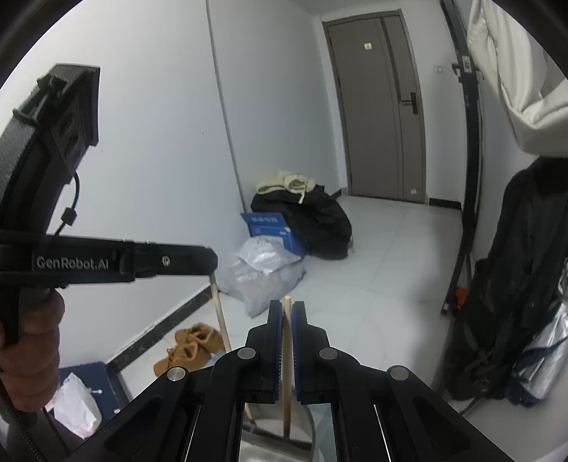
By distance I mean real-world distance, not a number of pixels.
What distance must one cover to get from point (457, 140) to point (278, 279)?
6.424ft

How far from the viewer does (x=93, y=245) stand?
2.64 inches

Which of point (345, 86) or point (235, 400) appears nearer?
point (235, 400)

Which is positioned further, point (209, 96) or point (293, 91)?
point (293, 91)

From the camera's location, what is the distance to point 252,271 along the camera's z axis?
1.164 m

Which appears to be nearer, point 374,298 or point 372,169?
point 374,298

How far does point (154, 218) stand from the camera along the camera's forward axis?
91.7 centimetres

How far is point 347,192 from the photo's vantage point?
2.479 m

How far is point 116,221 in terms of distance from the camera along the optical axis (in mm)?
769

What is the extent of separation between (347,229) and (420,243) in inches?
22.90

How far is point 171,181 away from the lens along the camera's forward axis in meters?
0.962

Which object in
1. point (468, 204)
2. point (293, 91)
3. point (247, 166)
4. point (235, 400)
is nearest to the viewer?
point (235, 400)

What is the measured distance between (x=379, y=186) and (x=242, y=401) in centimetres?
247.0

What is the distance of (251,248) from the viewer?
49.83 inches

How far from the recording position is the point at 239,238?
53.34 inches

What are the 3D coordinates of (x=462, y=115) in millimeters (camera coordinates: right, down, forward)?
(1549, -1063, 1369)

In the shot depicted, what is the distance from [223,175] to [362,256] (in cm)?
95.2

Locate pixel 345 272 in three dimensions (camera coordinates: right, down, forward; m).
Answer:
(0.347, 0.231, 1.238)

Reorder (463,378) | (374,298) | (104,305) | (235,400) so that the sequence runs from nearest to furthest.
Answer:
(235,400)
(463,378)
(104,305)
(374,298)

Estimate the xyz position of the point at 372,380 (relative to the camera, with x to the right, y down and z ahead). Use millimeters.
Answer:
(31, 52, 64)

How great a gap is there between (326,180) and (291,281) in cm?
135.0

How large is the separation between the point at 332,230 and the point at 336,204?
0.144m

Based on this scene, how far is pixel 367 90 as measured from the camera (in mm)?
1846
